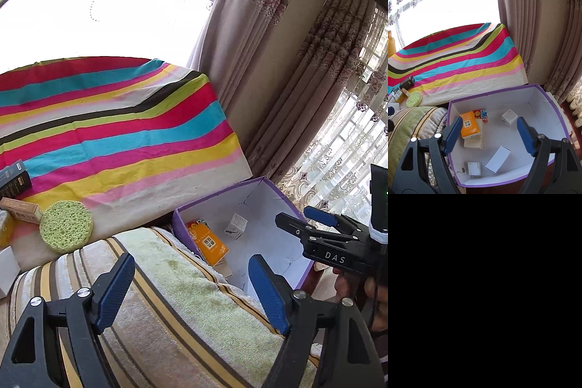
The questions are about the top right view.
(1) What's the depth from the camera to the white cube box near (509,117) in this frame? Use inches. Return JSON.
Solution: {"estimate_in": 11.5}
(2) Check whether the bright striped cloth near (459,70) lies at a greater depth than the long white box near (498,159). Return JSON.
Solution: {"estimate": true}
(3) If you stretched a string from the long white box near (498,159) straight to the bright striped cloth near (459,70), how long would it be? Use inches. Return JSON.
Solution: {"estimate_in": 14.0}
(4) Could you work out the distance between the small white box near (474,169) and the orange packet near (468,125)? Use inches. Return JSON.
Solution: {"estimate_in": 5.3}
